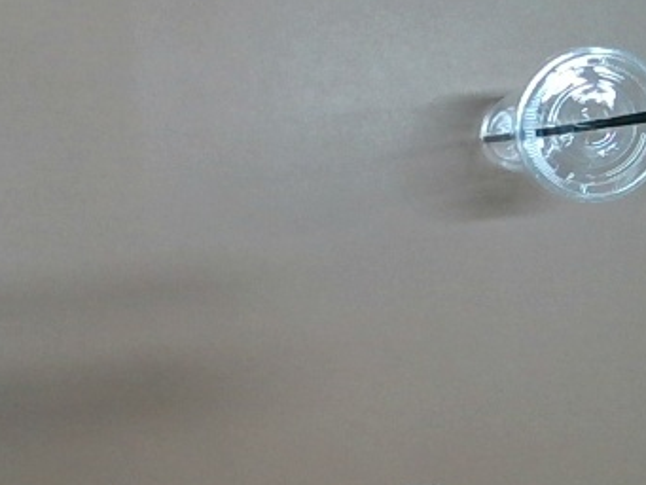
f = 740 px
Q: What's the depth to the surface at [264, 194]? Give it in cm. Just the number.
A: 61.2
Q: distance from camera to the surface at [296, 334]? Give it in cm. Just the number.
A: 62.7
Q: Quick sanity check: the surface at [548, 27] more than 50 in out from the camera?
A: no
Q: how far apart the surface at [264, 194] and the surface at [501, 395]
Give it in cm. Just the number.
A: 26.5
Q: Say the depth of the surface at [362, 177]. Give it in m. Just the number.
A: 0.617
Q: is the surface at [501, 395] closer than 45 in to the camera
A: yes
